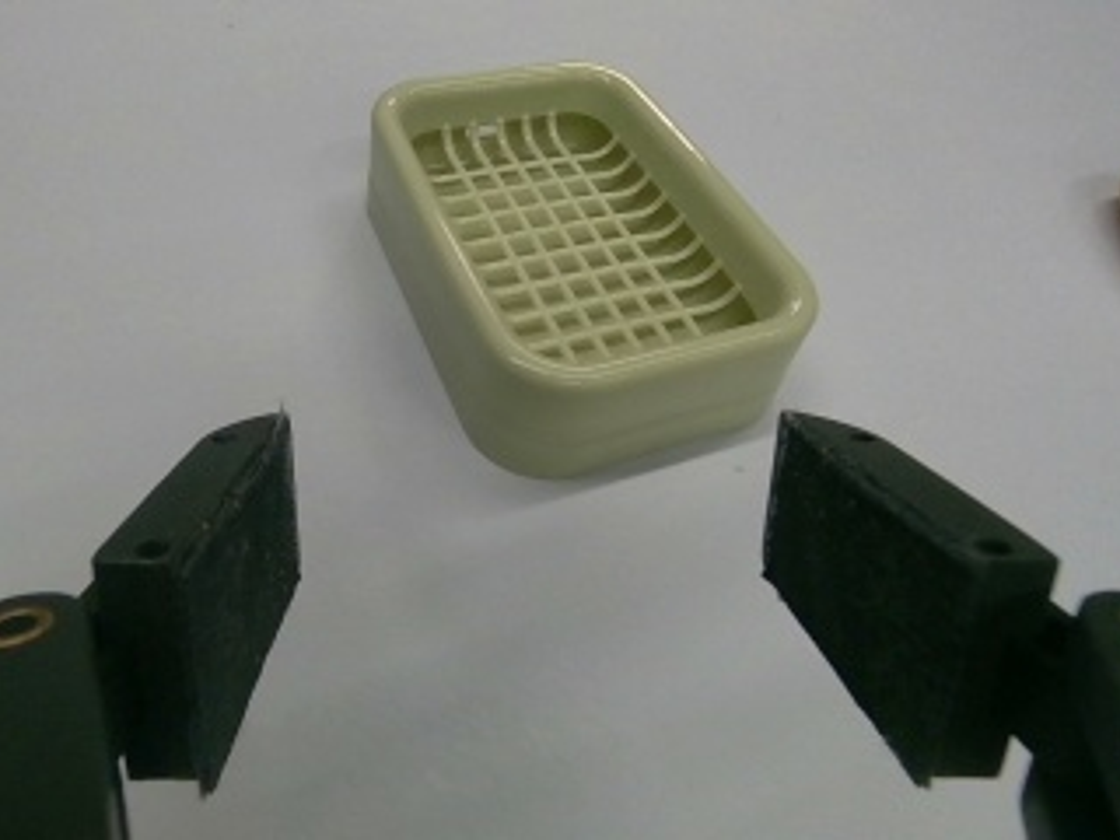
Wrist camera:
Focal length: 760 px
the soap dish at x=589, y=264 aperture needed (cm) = 8.9
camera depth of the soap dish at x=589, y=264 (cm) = 20.7
